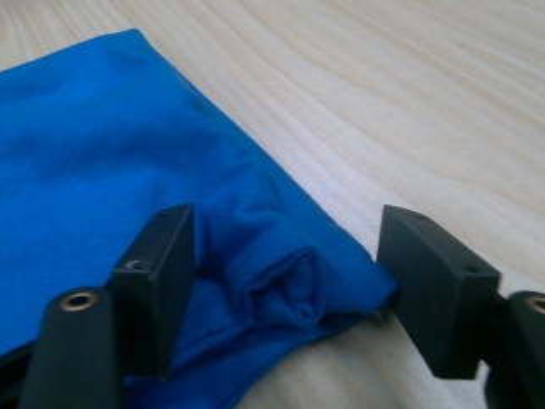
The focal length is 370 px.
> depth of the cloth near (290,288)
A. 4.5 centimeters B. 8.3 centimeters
B. 8.3 centimeters
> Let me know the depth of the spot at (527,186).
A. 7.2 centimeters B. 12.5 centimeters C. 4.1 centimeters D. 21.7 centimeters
B. 12.5 centimeters
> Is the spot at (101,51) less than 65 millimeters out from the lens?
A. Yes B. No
B. No
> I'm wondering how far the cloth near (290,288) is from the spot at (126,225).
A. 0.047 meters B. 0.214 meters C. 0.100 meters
A. 0.047 meters
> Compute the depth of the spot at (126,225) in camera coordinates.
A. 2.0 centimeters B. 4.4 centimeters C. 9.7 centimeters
C. 9.7 centimeters
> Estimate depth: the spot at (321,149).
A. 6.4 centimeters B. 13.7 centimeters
B. 13.7 centimeters
